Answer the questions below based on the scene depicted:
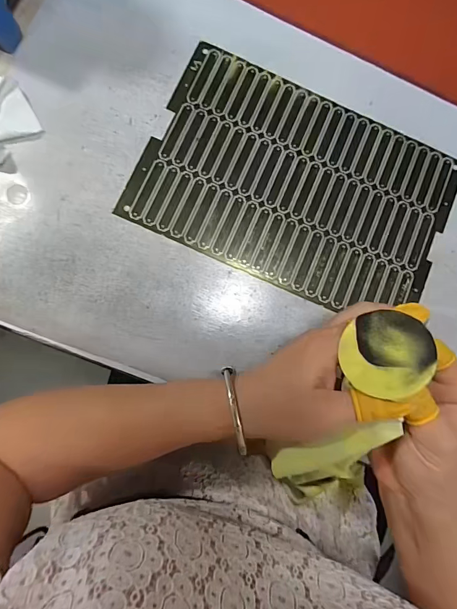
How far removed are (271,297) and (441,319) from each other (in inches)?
6.42

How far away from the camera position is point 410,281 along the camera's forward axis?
1.078 feet

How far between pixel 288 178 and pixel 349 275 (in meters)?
0.108

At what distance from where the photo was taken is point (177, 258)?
0.316 meters

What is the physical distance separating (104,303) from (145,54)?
24.2 centimetres

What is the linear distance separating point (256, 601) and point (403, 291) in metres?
0.262

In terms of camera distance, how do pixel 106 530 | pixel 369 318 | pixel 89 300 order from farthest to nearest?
pixel 89 300 > pixel 369 318 > pixel 106 530

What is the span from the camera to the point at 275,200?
32.5 cm

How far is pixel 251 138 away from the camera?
327 mm

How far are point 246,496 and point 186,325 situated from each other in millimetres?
161

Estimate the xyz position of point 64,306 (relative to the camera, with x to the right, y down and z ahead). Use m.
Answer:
(-0.140, 0.000, 0.308)

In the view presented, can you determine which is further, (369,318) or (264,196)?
(264,196)

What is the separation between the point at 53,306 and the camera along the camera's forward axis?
0.308 meters

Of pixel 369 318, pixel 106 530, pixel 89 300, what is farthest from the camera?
pixel 89 300

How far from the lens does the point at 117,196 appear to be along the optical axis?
316 millimetres

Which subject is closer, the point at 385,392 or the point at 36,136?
the point at 385,392

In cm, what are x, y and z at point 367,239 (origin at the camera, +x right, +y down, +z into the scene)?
(13.3, -6.3, 32.9)

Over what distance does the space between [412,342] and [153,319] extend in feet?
0.672

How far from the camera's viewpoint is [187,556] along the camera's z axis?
177 millimetres

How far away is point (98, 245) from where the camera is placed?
12.34 inches

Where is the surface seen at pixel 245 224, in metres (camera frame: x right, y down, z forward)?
(0.016, -0.075, 0.322)

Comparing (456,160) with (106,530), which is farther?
(456,160)

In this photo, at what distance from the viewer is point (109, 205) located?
1.035ft
